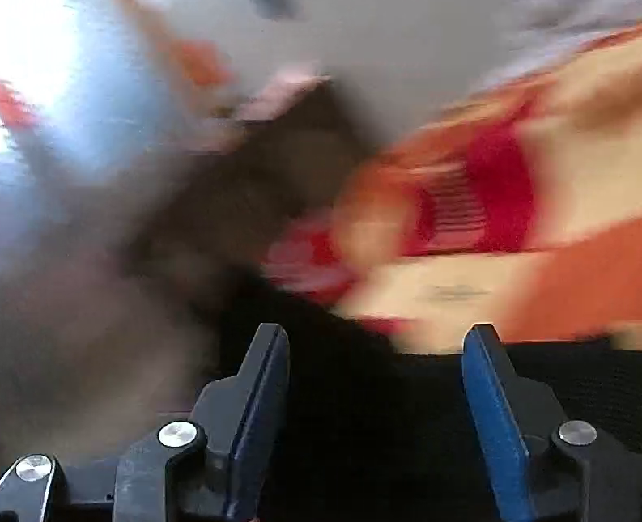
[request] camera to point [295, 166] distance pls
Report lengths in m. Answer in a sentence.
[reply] From the viewpoint of this photo, point [295, 166] is 2.4 metres away.
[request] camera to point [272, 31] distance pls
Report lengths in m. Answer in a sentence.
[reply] From the viewpoint of this photo, point [272, 31] is 2.0 metres away.
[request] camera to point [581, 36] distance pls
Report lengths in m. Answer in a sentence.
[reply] From the viewpoint of this photo, point [581, 36] is 0.9 metres away.
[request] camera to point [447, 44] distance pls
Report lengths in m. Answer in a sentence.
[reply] From the viewpoint of this photo, point [447, 44] is 1.5 metres away.
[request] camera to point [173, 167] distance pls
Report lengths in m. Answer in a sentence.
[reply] From the viewpoint of this photo, point [173, 167] is 2.5 metres away.
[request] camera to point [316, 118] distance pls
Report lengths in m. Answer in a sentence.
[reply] From the viewpoint of this photo, point [316, 118] is 1.9 metres away.
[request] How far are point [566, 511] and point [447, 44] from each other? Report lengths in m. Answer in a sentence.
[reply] A string stretched from point [566, 511] to point [447, 44] would measure 1.7 metres.
